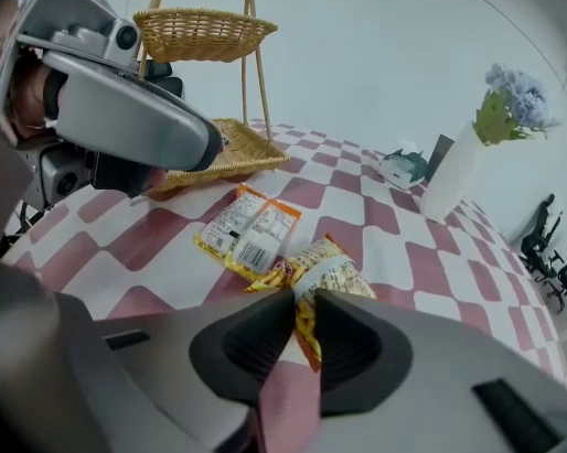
The spot at pixel (x=419, y=278): more than 10 cm from the lens or not?
Answer: Yes.
What's the range from the camera to the spot at pixel (x=250, y=182) in centimetres?
Answer: 26.8 cm.
How much distance separates the camera from the spot at pixel (x=299, y=283) in centimetres?
Answer: 11.0 cm.
Compared to the spot at pixel (x=449, y=287), how much farther from the lens is the spot at pixel (x=264, y=174) in centimetres?
Answer: 14.3 cm.
how far the spot at pixel (x=172, y=88) from the spot at pixel (x=449, y=287)
Measure in centimetres.
Answer: 187.5 cm.
Which of these two is further from the camera: the spot at pixel (x=172, y=88), the spot at pixel (x=356, y=215)?
Answer: The spot at pixel (x=172, y=88).
How far does the spot at pixel (x=250, y=182) sit from the spot at pixel (x=299, y=283) in centimetres?
Answer: 20.3 cm.
